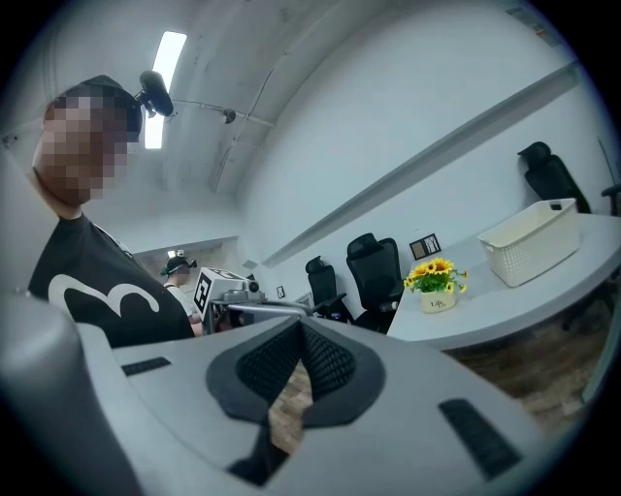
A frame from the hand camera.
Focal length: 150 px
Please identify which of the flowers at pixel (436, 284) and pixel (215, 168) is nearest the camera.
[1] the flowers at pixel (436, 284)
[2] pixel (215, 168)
[1]
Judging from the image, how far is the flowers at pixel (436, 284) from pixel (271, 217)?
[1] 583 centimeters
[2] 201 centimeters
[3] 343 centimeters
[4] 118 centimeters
[2]
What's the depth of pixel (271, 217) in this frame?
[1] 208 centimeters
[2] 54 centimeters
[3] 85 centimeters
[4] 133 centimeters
[1]
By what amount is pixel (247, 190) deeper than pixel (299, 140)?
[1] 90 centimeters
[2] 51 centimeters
[1]
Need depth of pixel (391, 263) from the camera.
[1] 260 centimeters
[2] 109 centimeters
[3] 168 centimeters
[2]
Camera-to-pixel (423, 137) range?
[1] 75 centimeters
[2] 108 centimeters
[1]
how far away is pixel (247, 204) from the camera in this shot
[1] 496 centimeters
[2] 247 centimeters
[2]
